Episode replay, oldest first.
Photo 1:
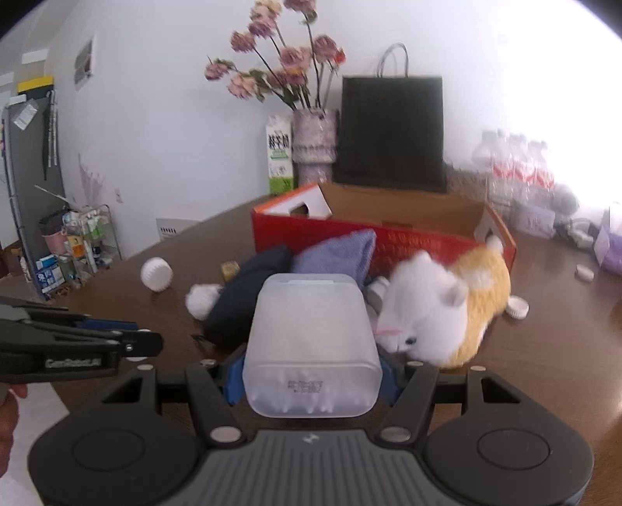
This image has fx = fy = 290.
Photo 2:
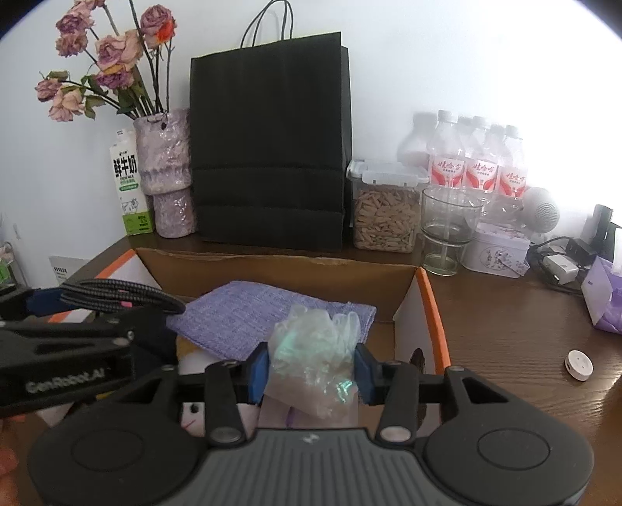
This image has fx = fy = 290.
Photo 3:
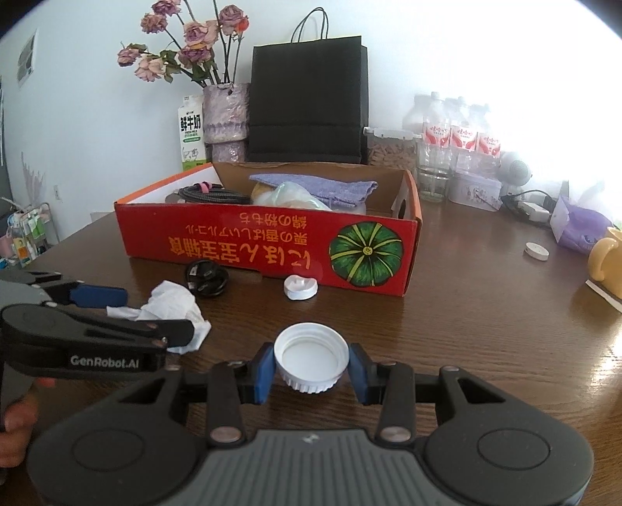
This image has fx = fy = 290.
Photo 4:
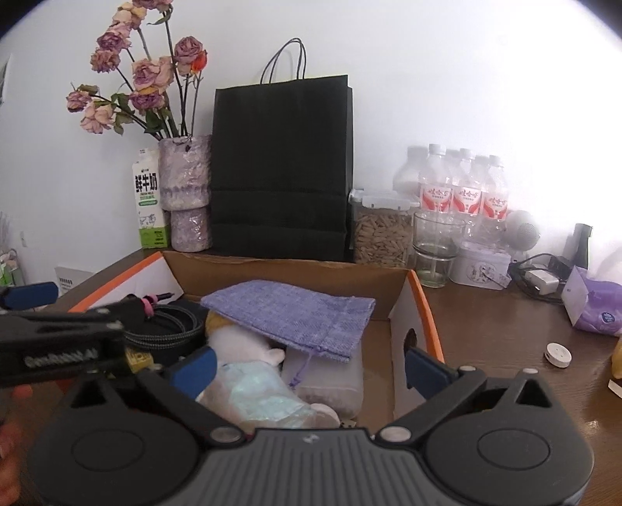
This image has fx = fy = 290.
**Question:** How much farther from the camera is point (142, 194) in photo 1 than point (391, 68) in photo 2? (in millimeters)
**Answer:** 915 mm.

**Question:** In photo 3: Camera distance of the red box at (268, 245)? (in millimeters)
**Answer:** Roughly 246 mm.

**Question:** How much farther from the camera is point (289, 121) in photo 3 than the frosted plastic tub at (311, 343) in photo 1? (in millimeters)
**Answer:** 432 mm.

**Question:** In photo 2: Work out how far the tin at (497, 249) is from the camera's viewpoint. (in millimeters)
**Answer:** Roughly 358 mm.

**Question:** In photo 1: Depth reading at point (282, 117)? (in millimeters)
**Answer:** Roughly 730 mm.

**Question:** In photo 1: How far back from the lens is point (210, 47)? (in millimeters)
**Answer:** Roughly 761 mm.

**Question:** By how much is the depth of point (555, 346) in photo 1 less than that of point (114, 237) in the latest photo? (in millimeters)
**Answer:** 526 mm.

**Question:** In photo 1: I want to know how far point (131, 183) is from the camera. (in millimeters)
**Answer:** Roughly 1292 mm.

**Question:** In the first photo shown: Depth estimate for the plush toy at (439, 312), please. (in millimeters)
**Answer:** Roughly 165 mm.

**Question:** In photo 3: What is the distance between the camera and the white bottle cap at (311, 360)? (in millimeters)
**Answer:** Roughly 139 mm.

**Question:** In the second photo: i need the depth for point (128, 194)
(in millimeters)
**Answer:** Roughly 495 mm.

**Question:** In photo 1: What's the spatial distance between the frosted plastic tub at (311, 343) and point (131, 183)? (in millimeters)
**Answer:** Roughly 1630 mm.

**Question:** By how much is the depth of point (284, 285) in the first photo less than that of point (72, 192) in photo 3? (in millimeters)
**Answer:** 888 mm.

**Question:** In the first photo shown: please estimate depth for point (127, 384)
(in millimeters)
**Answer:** Roughly 73 mm.

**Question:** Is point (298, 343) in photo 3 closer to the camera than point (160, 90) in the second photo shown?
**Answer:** Yep.

